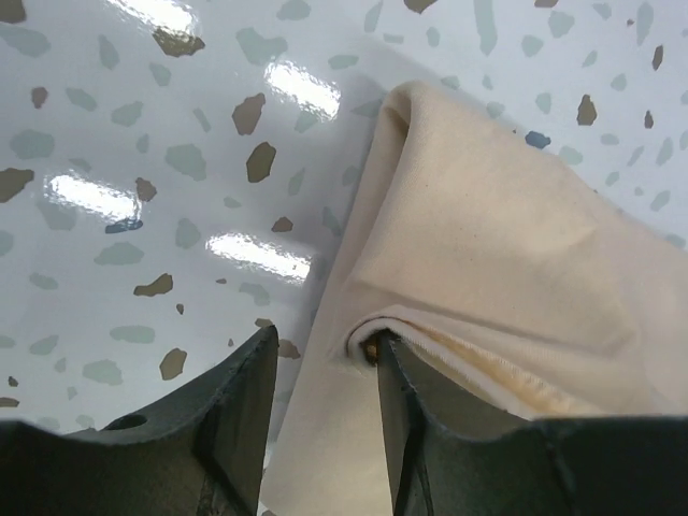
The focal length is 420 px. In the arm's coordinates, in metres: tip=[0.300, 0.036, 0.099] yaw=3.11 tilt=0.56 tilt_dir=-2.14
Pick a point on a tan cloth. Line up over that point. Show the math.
Tan cloth: pixel (481, 252)
Spot straight below the gripper: (285, 251)
Offset right in the image ≈ 0.101 m
Offset up in the image ≈ 0.000 m
Image right, in the arm's axes = (cos(yaw), sin(yaw)) = (cos(3.11), sin(3.11)) = (-1.000, 0.032)
Image up, in the arm's axes = (-sin(yaw), cos(yaw)) = (-0.032, -1.000)
Move = offset right × image right + offset up × image up = 0.101 × (-1.000, 0.032) + 0.000 × (-0.032, -1.000) = (-0.101, 0.003) m
New position = tip + move = (0.300, 0.036) + (-0.101, 0.003) = (0.199, 0.039) m
Length of the move = √((-0.101)² + 0.003²) = 0.101 m
Lined up before the move (within 0.02 m)? 0.101 ≥ 0.02, so no
